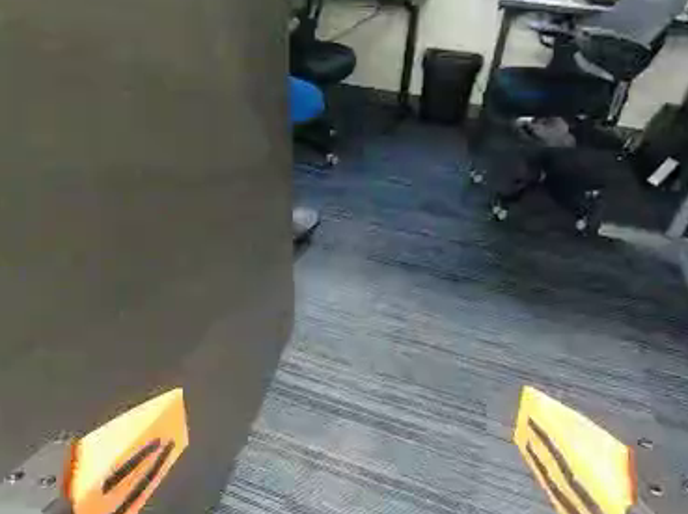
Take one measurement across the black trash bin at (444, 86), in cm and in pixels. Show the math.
True span ≈ 31.0 cm
Opposite edges: (423, 85), (472, 88)
Span in pixels = √((472 − 423)² + (88 − 85)²) = 49 px
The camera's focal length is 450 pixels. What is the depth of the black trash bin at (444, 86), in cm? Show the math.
Depth = focal length × true span / span in pixels = 450 × 31.0 / 49 = 284.7 cm
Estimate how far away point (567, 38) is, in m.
1.984
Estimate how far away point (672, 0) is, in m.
1.574
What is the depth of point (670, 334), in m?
1.510
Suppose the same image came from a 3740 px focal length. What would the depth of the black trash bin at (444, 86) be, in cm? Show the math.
Depth = focal length × true span / span in pixels = 3740 × 31.0 / 49 = 2366.1 cm
